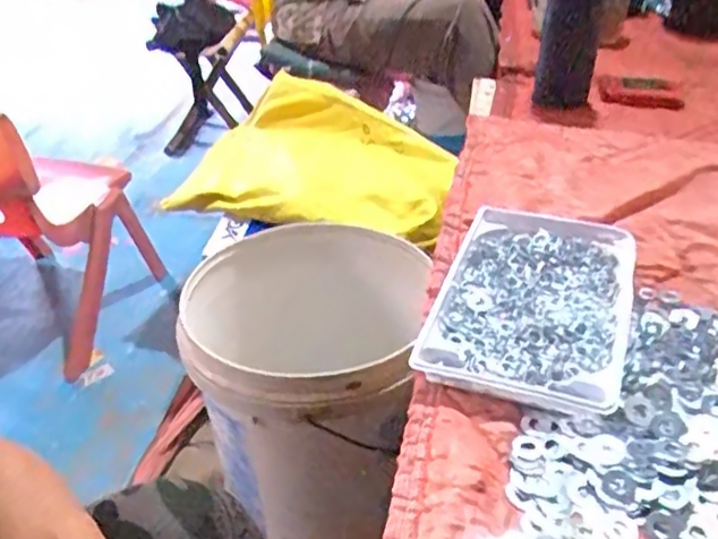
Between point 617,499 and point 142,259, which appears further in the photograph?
point 142,259

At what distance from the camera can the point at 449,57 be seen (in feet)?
3.931

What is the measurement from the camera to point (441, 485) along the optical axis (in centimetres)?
46.7

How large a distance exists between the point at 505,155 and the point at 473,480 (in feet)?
1.304

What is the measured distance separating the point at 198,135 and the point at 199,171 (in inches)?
21.82

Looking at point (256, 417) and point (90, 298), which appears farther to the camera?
point (90, 298)

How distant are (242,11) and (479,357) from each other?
1.094 metres

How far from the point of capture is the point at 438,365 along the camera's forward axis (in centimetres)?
52.0

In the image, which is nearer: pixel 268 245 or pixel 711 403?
pixel 711 403

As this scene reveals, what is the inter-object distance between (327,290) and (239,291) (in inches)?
4.73

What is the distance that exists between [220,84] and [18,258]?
564mm

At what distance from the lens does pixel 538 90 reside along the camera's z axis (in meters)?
0.922

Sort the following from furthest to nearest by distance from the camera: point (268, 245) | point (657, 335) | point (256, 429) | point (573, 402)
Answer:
point (268, 245) > point (256, 429) > point (657, 335) > point (573, 402)

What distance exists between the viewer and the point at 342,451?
73.6cm

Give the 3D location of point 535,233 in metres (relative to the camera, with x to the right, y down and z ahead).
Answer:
(0.163, -0.033, 0.651)

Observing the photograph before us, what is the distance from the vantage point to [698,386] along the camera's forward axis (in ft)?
1.631

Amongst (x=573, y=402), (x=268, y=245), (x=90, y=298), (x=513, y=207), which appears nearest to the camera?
(x=573, y=402)

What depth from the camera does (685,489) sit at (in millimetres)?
450

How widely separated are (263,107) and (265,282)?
1.090 ft

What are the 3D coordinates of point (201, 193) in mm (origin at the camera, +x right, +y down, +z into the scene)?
(-242, -117, 1072)

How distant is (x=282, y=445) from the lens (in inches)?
30.40

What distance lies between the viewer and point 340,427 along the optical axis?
71.9 centimetres

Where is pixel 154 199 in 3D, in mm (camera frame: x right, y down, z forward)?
(-451, -154, 1546)
